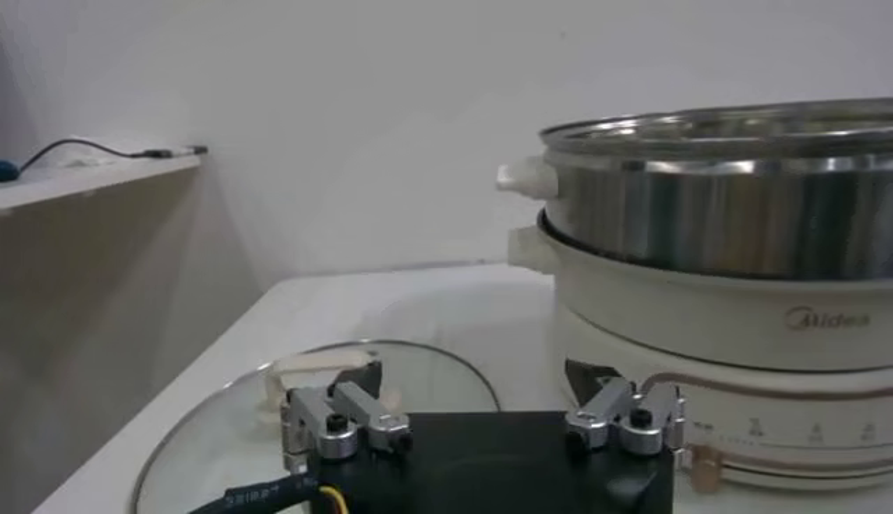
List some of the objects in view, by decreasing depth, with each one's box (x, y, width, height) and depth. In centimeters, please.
1. glass lid: [130, 341, 371, 173]; 38.2 cm
2. white electric cooker: [498, 101, 395, 391]; 24.0 cm
3. stainless steel steamer pot: [539, 98, 354, 183]; 21.9 cm

